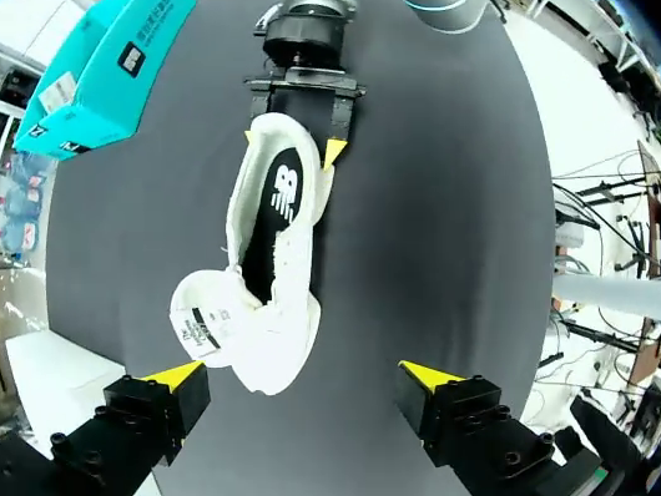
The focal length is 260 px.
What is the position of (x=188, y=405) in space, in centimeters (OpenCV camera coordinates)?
(-5.3, 6.0, 7.6)

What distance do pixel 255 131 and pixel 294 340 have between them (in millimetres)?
200

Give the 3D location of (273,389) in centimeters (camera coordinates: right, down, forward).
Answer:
(-5.9, 15.2, 25.0)

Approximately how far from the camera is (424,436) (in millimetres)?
75

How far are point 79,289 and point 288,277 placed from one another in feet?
1.434

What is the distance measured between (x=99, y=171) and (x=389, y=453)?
679 millimetres

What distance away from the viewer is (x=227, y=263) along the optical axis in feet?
1.018

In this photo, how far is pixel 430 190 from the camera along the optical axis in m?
0.306

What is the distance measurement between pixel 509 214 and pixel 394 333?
0.226 m

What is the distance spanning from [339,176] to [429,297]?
0.593ft

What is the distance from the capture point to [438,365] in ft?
0.970

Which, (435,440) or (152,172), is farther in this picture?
(152,172)

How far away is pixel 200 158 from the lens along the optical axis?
0.319 m

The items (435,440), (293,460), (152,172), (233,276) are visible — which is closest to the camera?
(435,440)

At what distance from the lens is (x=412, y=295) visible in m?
0.301

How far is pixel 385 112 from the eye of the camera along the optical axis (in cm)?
31.2

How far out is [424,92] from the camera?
312 millimetres

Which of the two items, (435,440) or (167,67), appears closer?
(435,440)

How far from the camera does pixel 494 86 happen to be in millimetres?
309

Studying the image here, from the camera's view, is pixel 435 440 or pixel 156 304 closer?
pixel 435 440

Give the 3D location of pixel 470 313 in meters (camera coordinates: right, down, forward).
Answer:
(0.182, 0.080, 0.297)

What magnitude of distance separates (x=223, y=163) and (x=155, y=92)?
23.6 cm

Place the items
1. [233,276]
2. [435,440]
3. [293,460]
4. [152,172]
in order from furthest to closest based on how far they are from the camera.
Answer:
[152,172] > [293,460] > [233,276] > [435,440]
